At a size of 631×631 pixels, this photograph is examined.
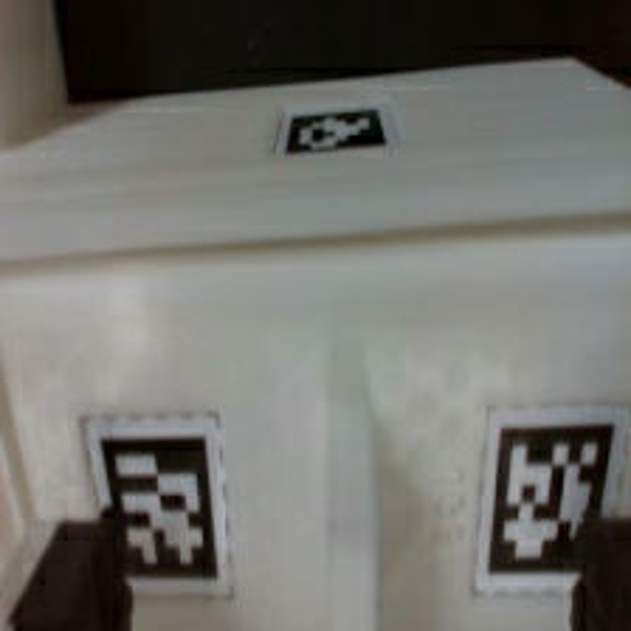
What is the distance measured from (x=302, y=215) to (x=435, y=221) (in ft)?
0.07

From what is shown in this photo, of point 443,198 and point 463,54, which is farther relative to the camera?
point 463,54

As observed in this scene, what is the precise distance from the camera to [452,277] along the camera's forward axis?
2.94 inches

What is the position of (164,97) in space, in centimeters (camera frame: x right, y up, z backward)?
(-4.3, 3.3, -12.4)

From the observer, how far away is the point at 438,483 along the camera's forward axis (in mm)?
85

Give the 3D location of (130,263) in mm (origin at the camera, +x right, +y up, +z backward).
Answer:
(-32, 5, -76)

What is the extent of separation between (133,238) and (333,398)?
0.04 metres

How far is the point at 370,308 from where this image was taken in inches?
3.01

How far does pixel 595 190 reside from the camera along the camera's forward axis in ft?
0.24

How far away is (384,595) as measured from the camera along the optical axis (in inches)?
3.62

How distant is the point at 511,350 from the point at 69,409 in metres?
0.08

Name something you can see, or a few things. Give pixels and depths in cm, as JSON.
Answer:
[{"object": "cabinet", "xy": [311, 311], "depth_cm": 7.7}]

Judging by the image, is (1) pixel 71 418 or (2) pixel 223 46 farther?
(2) pixel 223 46

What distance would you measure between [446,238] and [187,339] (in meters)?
0.05

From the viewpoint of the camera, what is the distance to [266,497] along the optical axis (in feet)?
0.28

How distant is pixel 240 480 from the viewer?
3.40 inches

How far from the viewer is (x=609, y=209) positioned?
0.238ft
